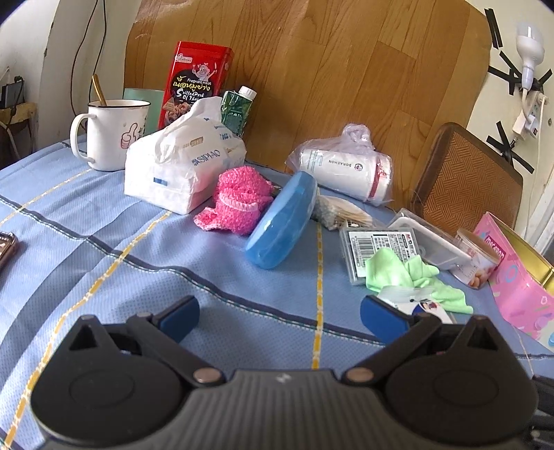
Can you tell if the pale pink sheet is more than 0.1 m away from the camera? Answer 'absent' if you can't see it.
absent
What distance separates the mug from the camera? Roughly is fine. Answer 'absent' if you can't see it.
0.24 m
How far back from the lens is pixel (494, 285)? Roughly is fine.
0.29 m
Locate a white tissue pack with one point. Answer 'absent' if you can't see it.
(180, 166)
